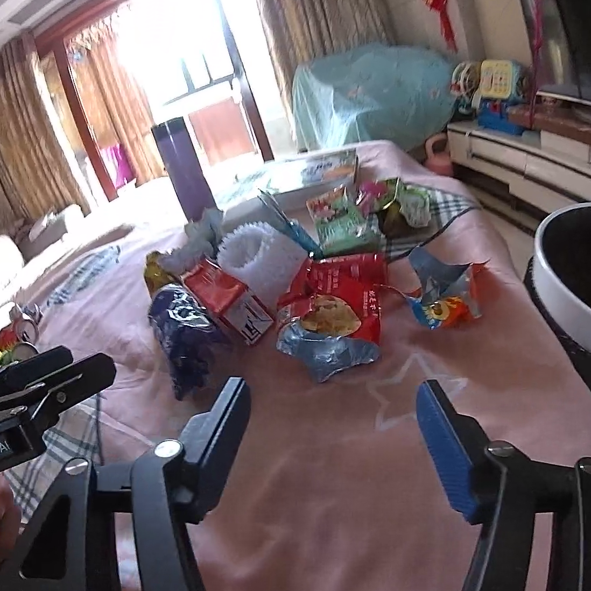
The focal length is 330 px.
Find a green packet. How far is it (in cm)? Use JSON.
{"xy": [343, 231], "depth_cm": 29.4}
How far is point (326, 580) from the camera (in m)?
0.112
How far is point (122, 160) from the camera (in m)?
2.937
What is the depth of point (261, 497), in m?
0.153
